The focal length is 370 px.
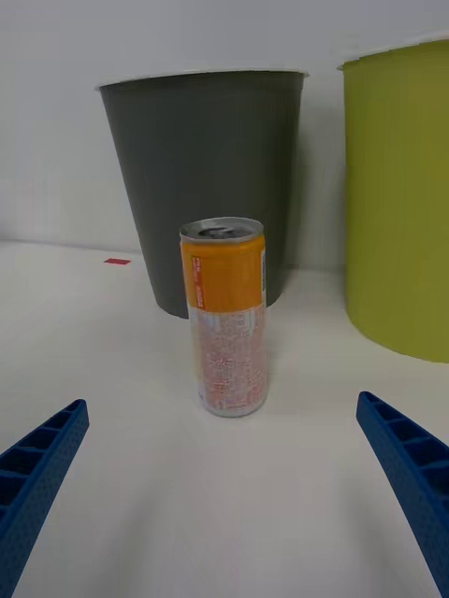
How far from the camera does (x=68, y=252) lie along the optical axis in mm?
638

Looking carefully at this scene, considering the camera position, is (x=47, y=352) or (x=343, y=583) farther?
(x=47, y=352)

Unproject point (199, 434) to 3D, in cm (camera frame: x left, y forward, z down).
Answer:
(1.6, 25.1, 9.3)

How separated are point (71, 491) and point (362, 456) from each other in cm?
17.9

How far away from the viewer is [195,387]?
298 millimetres

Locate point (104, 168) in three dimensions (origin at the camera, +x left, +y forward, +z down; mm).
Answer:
(185, 567, -204)

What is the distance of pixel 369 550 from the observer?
0.583 feet

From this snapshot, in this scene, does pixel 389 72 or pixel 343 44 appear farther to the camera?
pixel 343 44

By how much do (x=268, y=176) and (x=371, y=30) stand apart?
0.621 feet

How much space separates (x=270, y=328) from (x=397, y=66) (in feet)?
0.772

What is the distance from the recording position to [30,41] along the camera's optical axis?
506 millimetres

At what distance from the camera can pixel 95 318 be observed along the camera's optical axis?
0.417m

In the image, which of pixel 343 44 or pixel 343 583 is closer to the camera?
pixel 343 583

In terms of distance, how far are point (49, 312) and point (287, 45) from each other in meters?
0.404

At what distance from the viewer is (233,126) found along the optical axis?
29.1 cm

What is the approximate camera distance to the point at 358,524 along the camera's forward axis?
18.9 centimetres

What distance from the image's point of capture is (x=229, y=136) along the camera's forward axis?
0.967ft

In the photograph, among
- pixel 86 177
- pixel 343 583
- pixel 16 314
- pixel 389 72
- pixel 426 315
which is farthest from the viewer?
pixel 86 177

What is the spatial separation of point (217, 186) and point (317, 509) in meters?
0.249

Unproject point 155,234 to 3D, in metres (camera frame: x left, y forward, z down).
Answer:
(0.066, 0.360, -0.065)

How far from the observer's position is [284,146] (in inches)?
13.15

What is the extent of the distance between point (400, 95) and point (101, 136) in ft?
1.453

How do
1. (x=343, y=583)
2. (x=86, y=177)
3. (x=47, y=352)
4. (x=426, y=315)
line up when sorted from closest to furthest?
1. (x=343, y=583)
2. (x=426, y=315)
3. (x=47, y=352)
4. (x=86, y=177)
